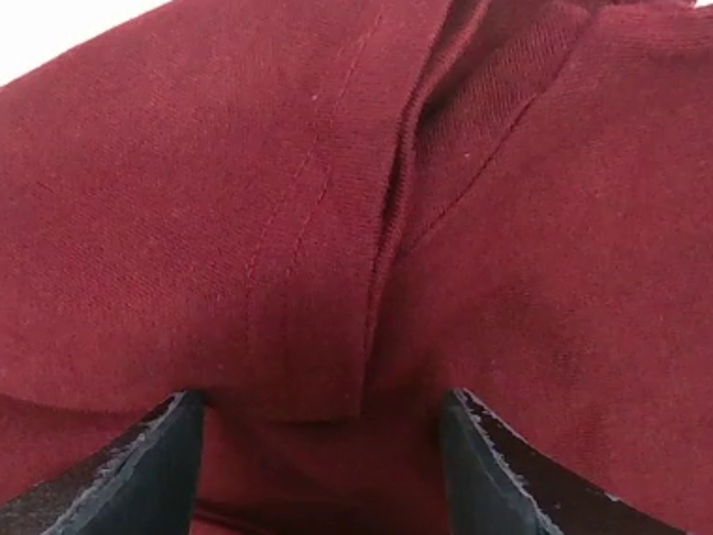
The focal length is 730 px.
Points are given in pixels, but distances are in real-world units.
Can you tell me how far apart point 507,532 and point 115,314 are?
0.086 meters

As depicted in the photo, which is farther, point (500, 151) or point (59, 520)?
point (500, 151)

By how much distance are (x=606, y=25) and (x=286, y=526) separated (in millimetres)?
119

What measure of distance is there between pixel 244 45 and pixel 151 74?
0.019 m

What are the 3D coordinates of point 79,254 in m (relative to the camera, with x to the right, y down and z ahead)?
(-0.053, -0.002, 0.141)

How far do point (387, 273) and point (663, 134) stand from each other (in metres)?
0.060

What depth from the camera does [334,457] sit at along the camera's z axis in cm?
14.8

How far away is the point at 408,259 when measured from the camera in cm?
14.0

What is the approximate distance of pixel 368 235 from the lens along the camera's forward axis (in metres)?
0.134

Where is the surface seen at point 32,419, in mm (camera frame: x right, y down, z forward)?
(-70, 33, 158)

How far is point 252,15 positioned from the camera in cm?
14.1

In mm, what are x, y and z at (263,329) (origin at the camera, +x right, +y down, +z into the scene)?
(-18, 12, 139)

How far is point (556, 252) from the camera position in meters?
0.144

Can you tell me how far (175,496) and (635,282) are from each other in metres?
0.095

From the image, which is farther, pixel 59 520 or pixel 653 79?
pixel 653 79

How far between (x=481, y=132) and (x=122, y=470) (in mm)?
86

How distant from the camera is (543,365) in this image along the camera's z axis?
0.484 feet

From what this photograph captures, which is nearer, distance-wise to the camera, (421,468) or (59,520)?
(59,520)

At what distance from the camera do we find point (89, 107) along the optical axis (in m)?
0.142

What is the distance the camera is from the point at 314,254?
136mm

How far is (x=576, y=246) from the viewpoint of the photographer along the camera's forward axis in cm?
14.4
